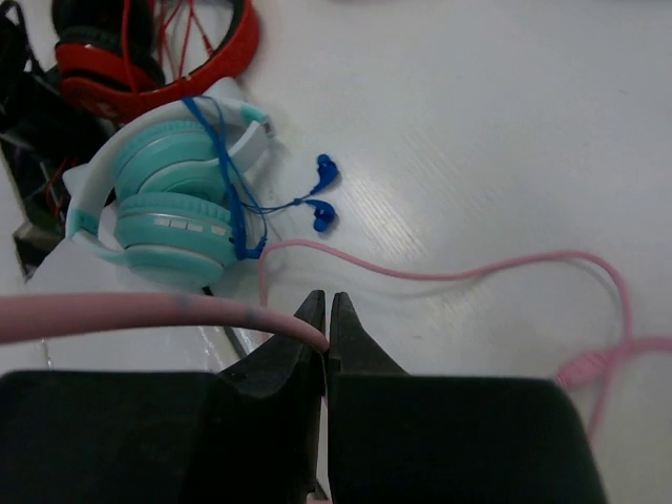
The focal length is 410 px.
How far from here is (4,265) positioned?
0.39m

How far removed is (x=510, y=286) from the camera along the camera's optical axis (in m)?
0.27

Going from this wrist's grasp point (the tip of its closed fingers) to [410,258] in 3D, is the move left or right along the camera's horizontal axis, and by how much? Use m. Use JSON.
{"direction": "right", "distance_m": 0.052}

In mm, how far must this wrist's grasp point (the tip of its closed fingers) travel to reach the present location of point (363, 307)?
149

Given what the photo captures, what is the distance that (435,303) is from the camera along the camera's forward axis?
0.929ft

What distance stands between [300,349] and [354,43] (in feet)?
1.12

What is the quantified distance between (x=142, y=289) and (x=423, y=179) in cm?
24.7

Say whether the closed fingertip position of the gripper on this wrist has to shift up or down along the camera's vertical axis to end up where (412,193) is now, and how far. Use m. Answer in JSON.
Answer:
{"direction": "up", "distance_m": 0.061}

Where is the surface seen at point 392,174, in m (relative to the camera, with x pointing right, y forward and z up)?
(0.036, 0.319, 0.057)

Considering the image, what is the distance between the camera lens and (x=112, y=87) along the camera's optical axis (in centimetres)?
34.4

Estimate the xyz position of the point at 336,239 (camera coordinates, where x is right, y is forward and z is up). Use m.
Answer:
(-0.007, 0.315, 0.007)

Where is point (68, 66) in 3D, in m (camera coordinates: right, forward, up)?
(-0.229, 0.337, 0.151)

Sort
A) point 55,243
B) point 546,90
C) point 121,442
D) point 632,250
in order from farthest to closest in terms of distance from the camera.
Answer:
1. point 55,243
2. point 546,90
3. point 632,250
4. point 121,442

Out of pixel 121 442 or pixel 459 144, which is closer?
pixel 121 442

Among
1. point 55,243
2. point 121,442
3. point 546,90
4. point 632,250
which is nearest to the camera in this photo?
point 121,442

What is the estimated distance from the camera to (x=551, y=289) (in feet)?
0.88

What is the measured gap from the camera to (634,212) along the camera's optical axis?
26.8cm

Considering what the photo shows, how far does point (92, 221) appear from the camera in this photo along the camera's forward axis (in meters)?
0.32

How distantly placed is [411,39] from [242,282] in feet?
0.82

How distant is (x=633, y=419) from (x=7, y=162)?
1.948ft

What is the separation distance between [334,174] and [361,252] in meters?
0.07

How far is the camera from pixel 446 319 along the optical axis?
0.913 ft

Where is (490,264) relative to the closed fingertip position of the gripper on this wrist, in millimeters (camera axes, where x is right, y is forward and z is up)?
(105, 132, 9)

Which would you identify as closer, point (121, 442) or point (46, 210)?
point (121, 442)

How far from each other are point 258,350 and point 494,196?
0.25 metres

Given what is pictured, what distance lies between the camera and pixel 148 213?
0.888 ft
